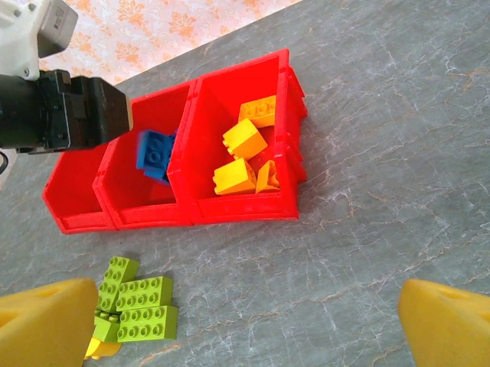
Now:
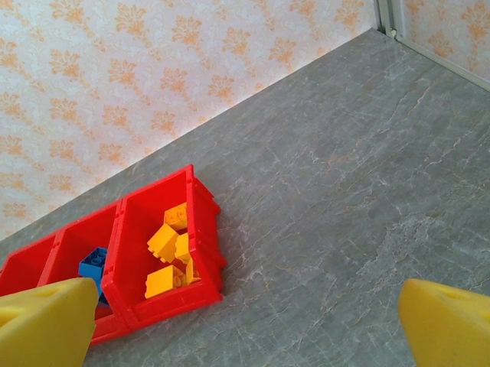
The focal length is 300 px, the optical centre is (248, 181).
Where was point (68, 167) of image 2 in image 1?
[136, 36]
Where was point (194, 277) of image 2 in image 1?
[268, 185]
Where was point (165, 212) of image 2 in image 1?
[243, 104]
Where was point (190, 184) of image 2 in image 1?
[283, 74]
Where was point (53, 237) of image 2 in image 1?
hidden
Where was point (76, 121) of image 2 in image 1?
out of view
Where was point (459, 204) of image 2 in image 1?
out of view
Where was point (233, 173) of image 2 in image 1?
[328, 71]
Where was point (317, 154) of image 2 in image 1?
[455, 62]
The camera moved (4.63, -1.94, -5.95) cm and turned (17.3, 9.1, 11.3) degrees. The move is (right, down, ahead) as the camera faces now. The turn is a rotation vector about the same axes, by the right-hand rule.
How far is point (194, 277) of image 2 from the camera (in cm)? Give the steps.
In image 1: (268, 185)
Lens distortion: small
Corrected for the turn = (268, 185) rotated by (-17.3, -9.1, -11.3) degrees = (230, 279)
Disparity in x = 230 − 194 = 36 px
Pixels from centre = 230 − 248 = -18 px
Depth = (focal length × move right − pixels from centre × move ahead) ÷ disparity = (300 × 4.63 − (-18) × (-5.95)) ÷ 36 = (1389 − 107.1) ÷ 36 = 1281.9 ÷ 36 = 35.6 cm
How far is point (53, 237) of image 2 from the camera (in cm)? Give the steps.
In image 1: hidden, so can't triangulate
Depth ≈ 46.8 cm
